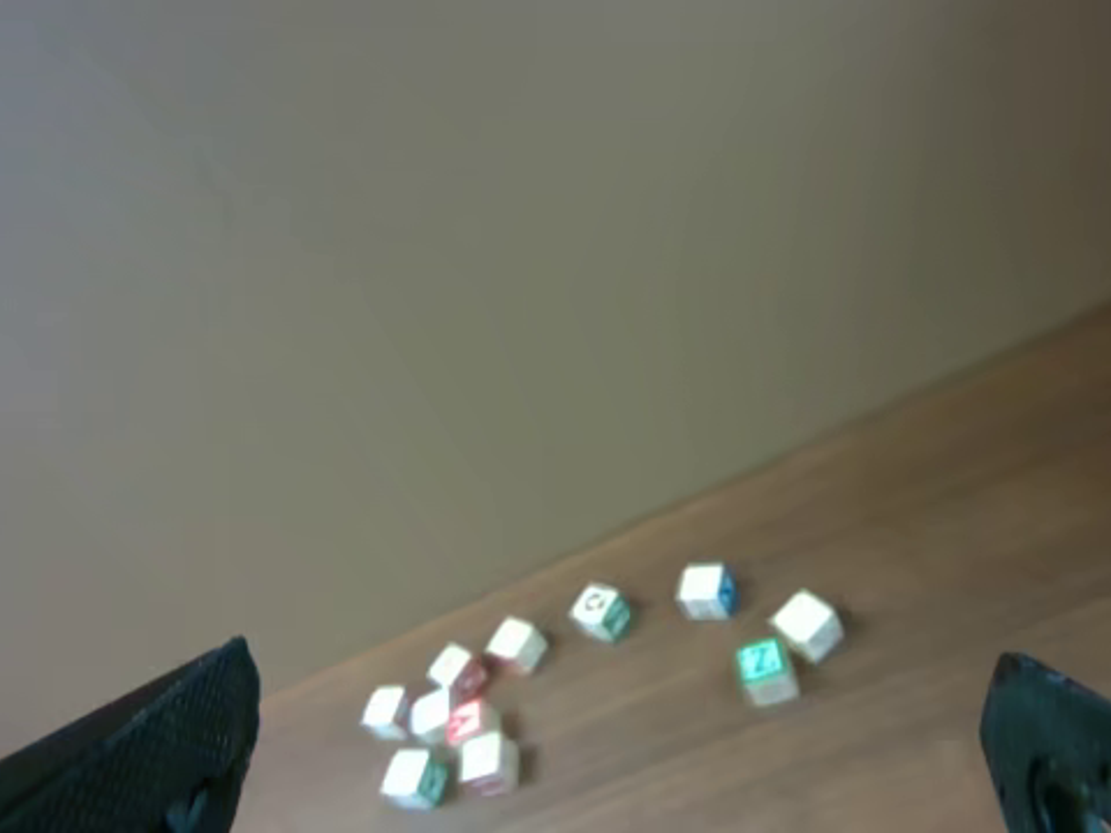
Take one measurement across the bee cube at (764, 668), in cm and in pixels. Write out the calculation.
Actual size ≈ 4.0 cm
Edges: (756, 641), (775, 701)
Apparent size = √((775 - 756)² + (701 - 641)²) = 63 px
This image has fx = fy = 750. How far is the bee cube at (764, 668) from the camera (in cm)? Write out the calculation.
Distance from the camera = focal length · actual size / apparent size = 750 · 4.0 / 63 = 47.6 cm
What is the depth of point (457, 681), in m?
0.608
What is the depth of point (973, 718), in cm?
44.7
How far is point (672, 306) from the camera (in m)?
0.588
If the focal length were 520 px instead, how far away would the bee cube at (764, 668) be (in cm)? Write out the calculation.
Distance from the camera = focal length · actual size / apparent size = 520 · 4.0 / 63 = 33.0 cm
